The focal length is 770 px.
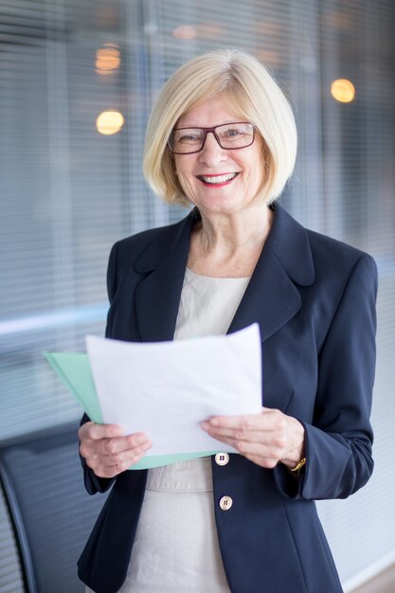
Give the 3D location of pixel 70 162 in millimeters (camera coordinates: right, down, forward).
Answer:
(-403, -425, 2441)

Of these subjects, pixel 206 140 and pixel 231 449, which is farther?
pixel 206 140

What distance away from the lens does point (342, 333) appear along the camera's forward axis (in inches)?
54.8

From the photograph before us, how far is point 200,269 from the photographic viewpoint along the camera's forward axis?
63.7 inches

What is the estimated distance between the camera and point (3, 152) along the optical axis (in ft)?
7.36

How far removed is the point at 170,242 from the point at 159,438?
576 mm

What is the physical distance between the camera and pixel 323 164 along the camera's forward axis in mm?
3502

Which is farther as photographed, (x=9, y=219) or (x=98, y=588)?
(x=9, y=219)

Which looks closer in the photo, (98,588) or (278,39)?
(98,588)

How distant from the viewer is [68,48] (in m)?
2.41

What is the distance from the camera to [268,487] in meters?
1.40

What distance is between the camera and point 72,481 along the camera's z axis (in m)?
1.86

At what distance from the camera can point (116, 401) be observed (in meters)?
1.16

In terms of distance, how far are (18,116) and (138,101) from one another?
0.51 meters

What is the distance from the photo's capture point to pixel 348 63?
360cm

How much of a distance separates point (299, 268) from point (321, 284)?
7 cm

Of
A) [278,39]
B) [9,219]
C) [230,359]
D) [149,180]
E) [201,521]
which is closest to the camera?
[230,359]

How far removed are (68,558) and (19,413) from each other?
559 mm

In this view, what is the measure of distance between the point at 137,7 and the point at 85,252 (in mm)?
857

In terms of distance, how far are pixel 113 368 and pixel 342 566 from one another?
110 inches

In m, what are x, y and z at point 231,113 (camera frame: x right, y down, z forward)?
(0.07, -0.35, 1.49)

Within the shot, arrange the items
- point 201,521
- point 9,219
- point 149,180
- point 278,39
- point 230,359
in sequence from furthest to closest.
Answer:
1. point 278,39
2. point 9,219
3. point 149,180
4. point 201,521
5. point 230,359

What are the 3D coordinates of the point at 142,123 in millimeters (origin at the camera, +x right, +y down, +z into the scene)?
(-191, -600, 2670)
